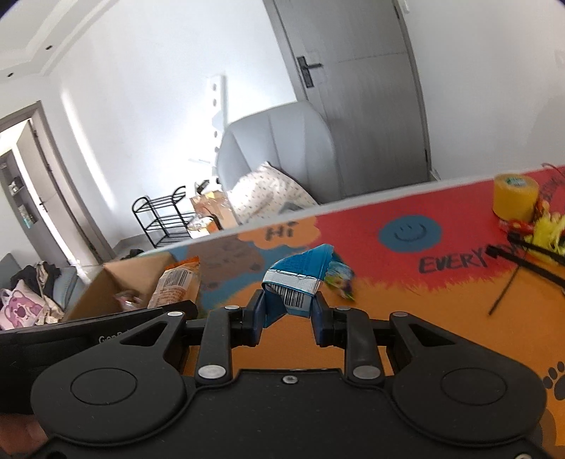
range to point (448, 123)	1232 millimetres
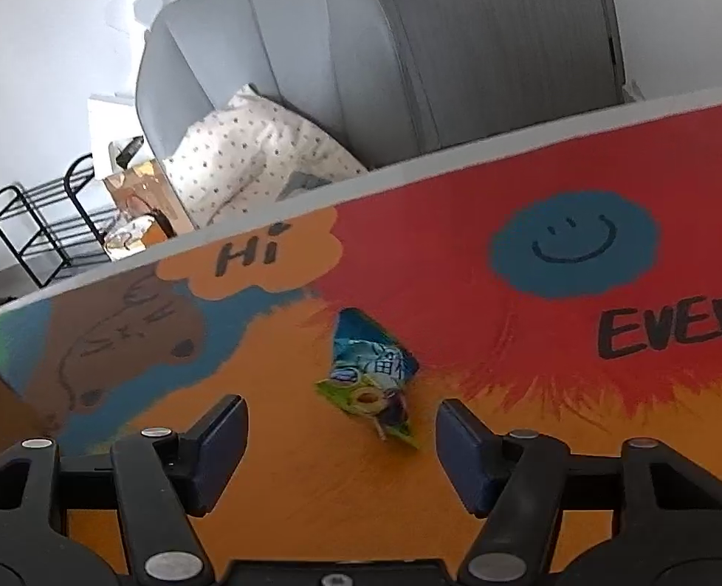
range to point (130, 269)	440 millimetres
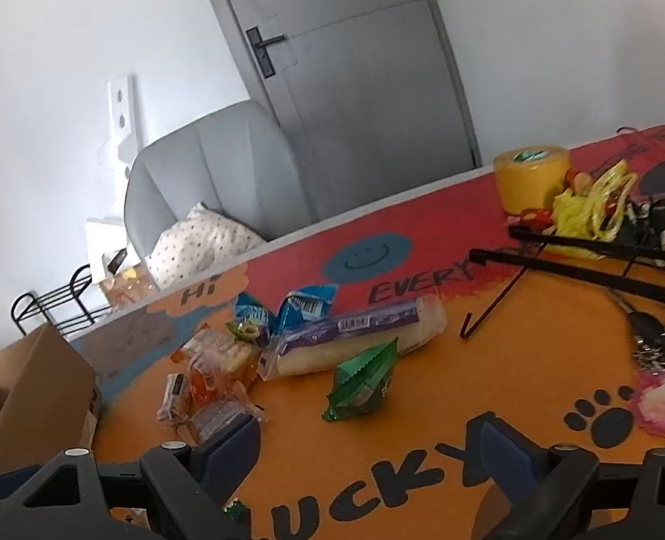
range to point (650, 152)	450 millimetres
